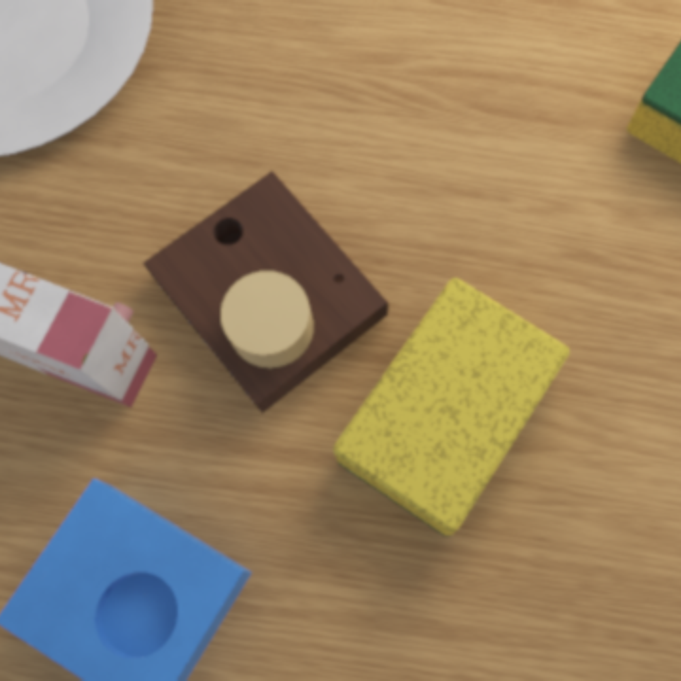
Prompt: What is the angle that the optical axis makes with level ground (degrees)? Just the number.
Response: 73

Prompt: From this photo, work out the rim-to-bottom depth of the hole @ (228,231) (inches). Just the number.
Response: 0.8

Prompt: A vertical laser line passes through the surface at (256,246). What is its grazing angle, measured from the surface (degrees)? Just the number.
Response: 90

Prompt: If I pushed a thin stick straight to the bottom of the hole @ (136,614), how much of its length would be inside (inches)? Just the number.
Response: 0.4

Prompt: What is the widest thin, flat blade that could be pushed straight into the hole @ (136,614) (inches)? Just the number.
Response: 1.5

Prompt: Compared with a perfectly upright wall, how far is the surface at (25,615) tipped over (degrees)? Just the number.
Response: 90

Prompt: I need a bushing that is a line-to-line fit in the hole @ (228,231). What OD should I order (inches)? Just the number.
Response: 0.6

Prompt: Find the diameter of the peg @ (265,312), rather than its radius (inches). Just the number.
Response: 1.7

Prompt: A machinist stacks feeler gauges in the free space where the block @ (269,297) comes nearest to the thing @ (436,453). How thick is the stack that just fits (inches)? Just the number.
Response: 0.9

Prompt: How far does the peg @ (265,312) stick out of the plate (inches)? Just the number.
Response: 0.9

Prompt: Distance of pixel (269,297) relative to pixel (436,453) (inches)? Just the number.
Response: 4.3

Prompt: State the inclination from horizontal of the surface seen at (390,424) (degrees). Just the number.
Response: 0

